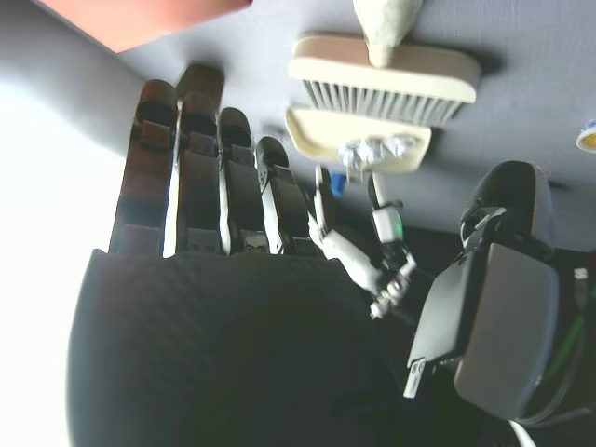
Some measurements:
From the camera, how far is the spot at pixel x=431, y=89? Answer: 25.2cm.
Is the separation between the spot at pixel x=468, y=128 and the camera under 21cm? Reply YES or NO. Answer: NO.
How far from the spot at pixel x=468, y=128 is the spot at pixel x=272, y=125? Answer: 26.5cm.
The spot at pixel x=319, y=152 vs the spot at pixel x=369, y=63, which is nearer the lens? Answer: The spot at pixel x=369, y=63.
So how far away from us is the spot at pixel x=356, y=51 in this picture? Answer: 25.2cm.
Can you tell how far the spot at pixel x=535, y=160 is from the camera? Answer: 34.9cm.
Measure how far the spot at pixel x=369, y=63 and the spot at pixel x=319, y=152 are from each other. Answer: 22.7cm.
